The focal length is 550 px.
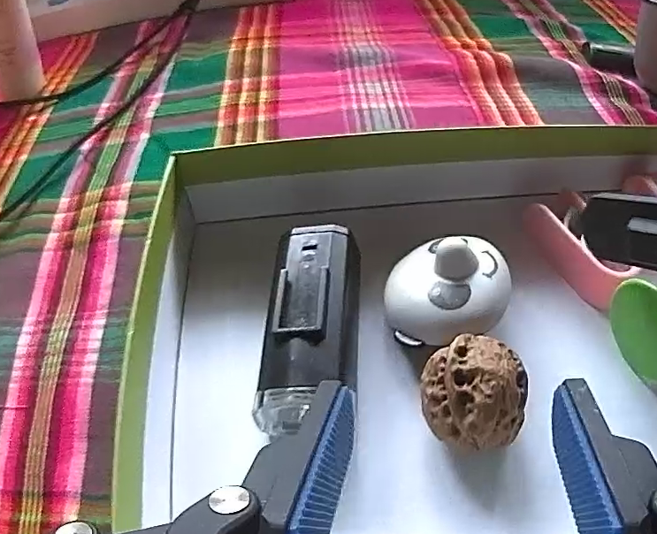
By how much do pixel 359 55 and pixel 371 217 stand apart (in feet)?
0.422

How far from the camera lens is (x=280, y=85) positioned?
0.278 meters

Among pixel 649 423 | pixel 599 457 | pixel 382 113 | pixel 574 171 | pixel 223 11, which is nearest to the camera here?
pixel 599 457

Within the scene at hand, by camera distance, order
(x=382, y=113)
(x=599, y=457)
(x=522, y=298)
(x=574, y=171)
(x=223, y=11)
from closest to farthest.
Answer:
(x=599, y=457) < (x=522, y=298) < (x=574, y=171) < (x=382, y=113) < (x=223, y=11)

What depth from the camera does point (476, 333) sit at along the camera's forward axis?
0.151 metres

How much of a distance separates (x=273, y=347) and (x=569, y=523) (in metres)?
0.095

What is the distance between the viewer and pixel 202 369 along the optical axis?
0.554 feet

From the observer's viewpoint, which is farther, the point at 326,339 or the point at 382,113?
the point at 382,113

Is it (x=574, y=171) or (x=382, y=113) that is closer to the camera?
(x=574, y=171)

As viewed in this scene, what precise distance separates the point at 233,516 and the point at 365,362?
94 mm

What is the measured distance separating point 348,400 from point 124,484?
0.188ft

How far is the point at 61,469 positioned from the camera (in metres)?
0.150

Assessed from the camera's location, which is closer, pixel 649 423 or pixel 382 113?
pixel 649 423

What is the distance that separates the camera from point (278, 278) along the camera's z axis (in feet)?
0.540

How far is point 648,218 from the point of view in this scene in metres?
0.117

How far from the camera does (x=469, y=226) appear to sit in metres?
0.200

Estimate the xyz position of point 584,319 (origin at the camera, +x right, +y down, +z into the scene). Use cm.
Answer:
(8.6, 1.8, 16.9)

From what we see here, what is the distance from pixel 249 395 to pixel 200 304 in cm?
4.0

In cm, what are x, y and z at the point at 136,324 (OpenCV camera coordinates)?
(-5.3, 1.5, 14.2)

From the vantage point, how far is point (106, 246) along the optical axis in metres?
0.210

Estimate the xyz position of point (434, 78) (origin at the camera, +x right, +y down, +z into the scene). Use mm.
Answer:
(54, -101, 274)

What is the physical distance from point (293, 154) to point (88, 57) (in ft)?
0.779

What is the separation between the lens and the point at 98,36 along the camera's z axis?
35.6 cm
